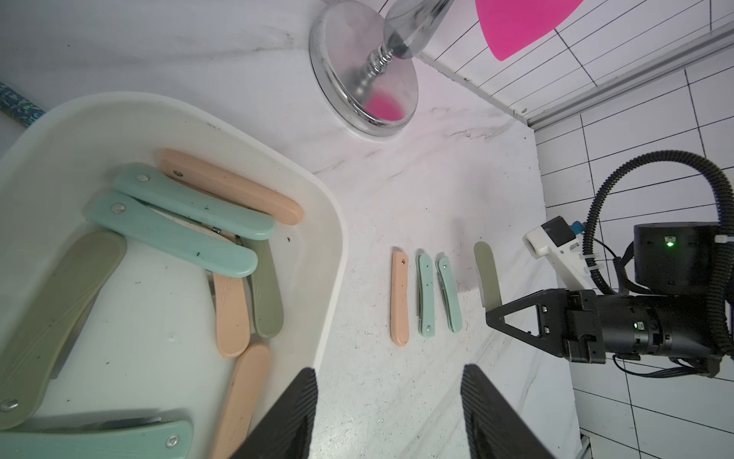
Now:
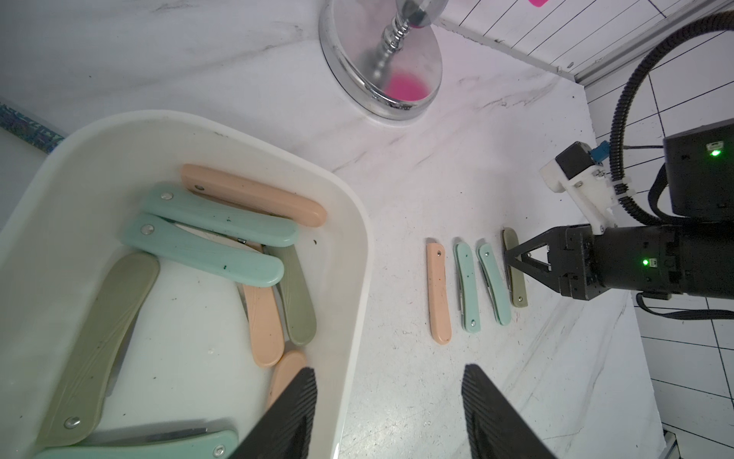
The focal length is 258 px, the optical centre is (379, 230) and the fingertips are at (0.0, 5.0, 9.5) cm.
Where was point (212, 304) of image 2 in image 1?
[178, 291]
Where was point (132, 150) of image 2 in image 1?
[115, 129]
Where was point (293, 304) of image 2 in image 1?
[262, 297]
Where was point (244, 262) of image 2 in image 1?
[218, 251]
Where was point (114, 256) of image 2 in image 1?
[77, 232]
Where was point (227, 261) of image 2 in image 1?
[200, 248]
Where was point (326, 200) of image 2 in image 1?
[305, 200]
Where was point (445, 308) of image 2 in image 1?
[404, 313]
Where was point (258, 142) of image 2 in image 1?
[248, 138]
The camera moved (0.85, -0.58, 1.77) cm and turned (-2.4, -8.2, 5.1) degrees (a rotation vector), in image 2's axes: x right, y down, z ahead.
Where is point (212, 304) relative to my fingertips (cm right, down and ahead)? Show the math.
Match in image 1: (178, 291)
Lens distortion: small
Without the rotation = (178, 291) rotated by (2.4, 8.2, -5.1) degrees = (238, 289)
Shift in x = 238 - 212 = 26 px
Pixels from centre = 238 - 379 = -141 px
Depth = (focal length * move right - pixels from centre * move ahead) / shift = (258 * 0.85 - (-141) * 1.77) / 26 = (219.3 - (-249.57)) / 26 = 468.87 / 26 = 18.0 cm
Right of the camera: about -11.7 cm
Down from the camera: about 4.9 cm
Offset = (right, down, depth) - fingertips = (-11.7, 4.9, 18.0) - (0.0, 5.0, 9.5) = (-11.7, -0.1, 8.5) cm
If I closed now, would that point be between the fingertips? no
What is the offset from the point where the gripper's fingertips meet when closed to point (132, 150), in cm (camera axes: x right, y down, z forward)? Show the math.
Match in image 1: (115, 129)
Lens distortion: small
Without the rotation = (115, 129) rotated by (2.4, 8.2, -5.1) degrees = (171, 150)
Shift in x = 171 - 132 = 39 px
Pixels from centre = 171 - 379 = -208 px
Depth = (focal length * move right - pixels from centre * move ahead) / shift = (258 * 0.85 - (-208) * 1.77) / 39 = (219.3 - (-368.16)) / 39 = 587.46 / 39 = 15.1 cm
Right of the camera: about -14.5 cm
Down from the camera: about -4.4 cm
Offset = (right, down, depth) - fingertips = (-14.5, -4.4, 15.1) - (0.0, 5.0, 9.5) = (-14.5, -9.4, 5.6) cm
If I closed now, would that point be between the fingertips? no
